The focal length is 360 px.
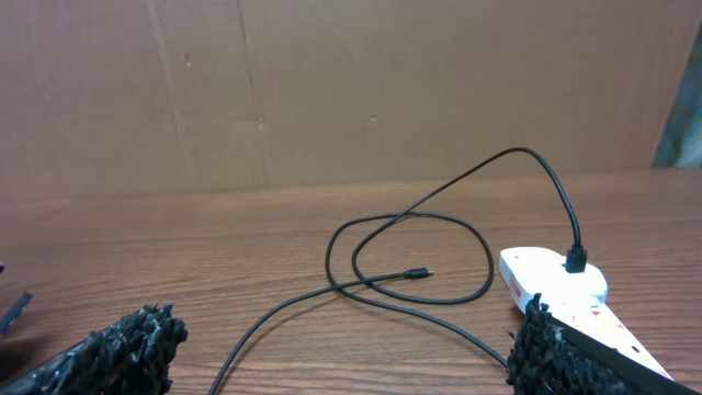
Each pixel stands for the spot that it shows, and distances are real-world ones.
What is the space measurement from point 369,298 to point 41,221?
1.947ft

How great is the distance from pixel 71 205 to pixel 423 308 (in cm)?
66.0

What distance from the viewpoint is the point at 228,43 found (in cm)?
55.4

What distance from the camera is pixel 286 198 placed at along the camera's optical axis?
0.604 meters

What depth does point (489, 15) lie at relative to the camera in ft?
1.731

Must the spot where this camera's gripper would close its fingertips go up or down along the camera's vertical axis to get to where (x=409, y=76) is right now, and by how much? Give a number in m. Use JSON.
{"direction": "up", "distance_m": 0.225}

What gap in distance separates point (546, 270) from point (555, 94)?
391mm

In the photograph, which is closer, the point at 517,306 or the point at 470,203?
the point at 517,306

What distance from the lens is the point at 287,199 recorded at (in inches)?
23.58

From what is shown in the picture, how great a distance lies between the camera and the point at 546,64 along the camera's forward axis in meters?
0.553

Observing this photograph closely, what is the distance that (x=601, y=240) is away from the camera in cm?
42.8

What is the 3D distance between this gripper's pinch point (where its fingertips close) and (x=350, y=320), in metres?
0.261

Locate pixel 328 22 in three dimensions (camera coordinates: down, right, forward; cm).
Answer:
(-26.3, -2.9, 53.8)

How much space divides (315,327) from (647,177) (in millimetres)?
594

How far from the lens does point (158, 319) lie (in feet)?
0.288

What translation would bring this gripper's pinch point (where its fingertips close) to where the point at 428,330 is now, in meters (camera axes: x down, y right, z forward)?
(0.088, 0.073, 0.228)

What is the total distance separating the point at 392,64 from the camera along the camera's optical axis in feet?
1.836

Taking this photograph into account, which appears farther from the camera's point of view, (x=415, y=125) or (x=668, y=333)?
(x=415, y=125)

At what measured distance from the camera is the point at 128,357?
7.6 cm

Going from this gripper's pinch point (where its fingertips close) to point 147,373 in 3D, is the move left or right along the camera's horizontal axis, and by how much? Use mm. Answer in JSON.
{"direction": "left", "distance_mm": 47}

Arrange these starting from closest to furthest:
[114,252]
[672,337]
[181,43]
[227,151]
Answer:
[672,337]
[114,252]
[181,43]
[227,151]

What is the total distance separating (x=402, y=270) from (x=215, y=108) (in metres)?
0.414

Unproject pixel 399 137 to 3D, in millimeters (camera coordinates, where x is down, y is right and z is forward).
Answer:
(-99, 89, 607)

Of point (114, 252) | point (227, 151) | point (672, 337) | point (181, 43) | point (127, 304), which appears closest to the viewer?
point (672, 337)

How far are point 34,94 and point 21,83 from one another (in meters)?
0.024

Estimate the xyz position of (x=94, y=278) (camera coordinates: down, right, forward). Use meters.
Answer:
(0.101, -0.312, 0.435)

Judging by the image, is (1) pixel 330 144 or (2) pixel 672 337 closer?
(2) pixel 672 337
